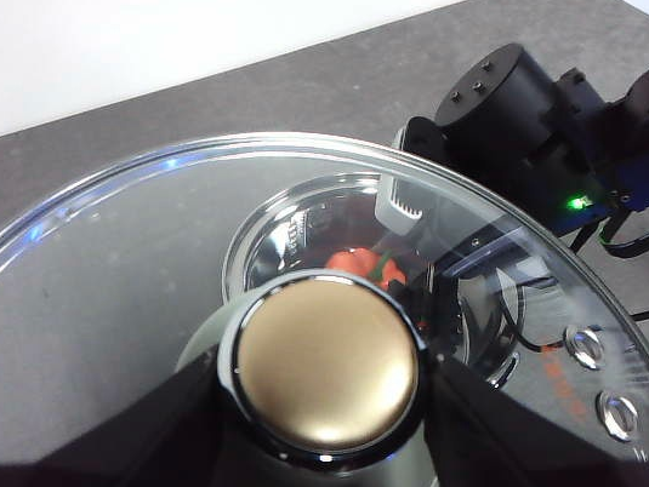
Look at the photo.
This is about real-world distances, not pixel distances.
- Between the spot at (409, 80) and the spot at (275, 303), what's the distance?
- I'd say 802 mm.
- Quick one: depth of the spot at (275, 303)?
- I'd estimate 113 mm.
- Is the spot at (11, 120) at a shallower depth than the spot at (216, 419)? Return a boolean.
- false
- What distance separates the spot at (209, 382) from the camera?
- Roughly 109 mm from the viewpoint.
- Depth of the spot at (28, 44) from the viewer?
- Looks like 672 mm.
